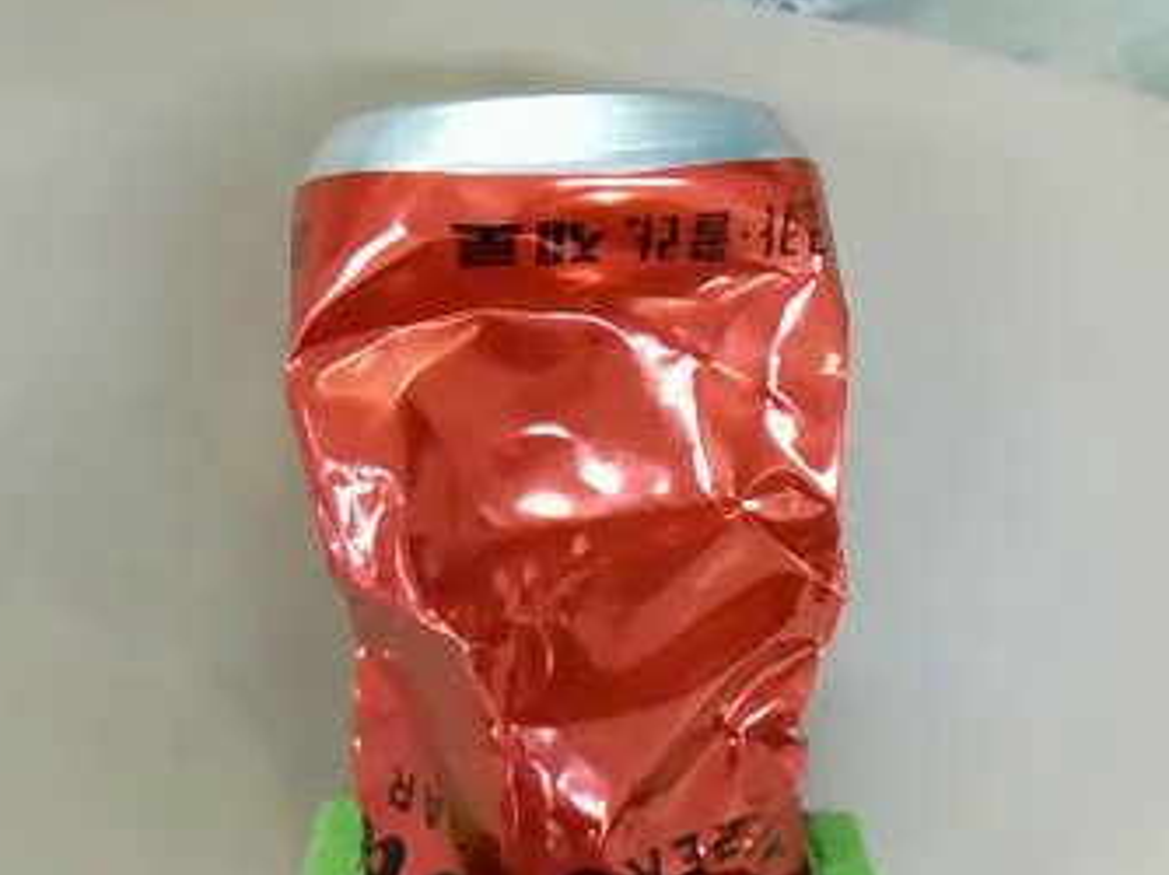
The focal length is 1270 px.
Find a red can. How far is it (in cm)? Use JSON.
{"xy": [565, 372], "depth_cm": 11.8}
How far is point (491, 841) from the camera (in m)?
0.12
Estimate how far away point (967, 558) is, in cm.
18.1
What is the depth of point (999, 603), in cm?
18.3
